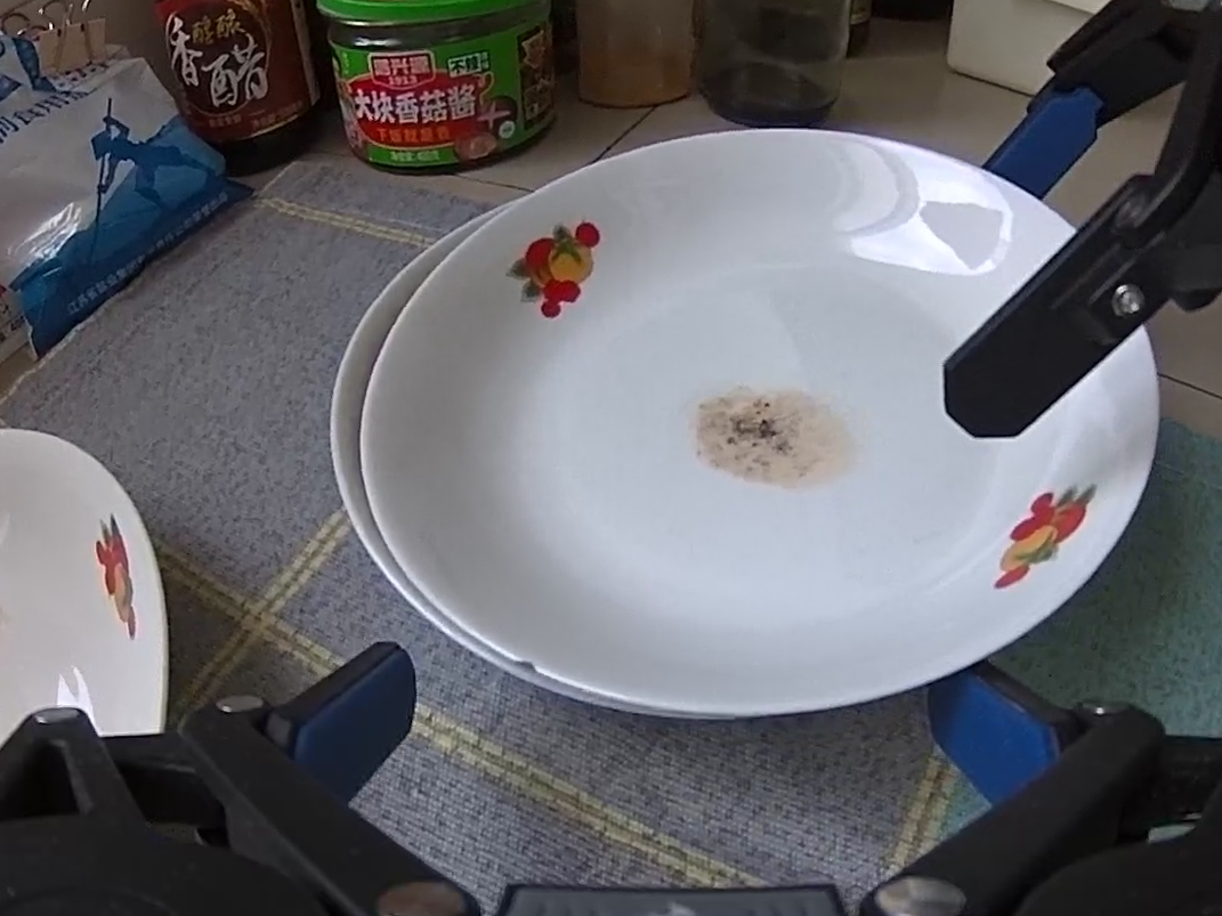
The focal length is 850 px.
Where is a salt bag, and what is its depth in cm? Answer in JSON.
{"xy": [56, 164], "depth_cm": 24.5}
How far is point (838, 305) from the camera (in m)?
0.223
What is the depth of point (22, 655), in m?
0.169
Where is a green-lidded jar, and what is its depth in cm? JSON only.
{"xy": [440, 54], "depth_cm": 29.2}
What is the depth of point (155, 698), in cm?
14.0
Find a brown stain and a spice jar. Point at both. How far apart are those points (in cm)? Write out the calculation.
Brown stain: at (761, 426), depth ≈ 20.2 cm
Spice jar: at (633, 1), depth ≈ 34.0 cm
Gap across the image ≈ 19.8 cm
Depth gap = 34.0 - 20.2 = 13.8 cm
Distance = sqrt(gap across the image^2 + depth gap^2) = sqrt(19.8^2 + 13.8^2) = 24.1 cm
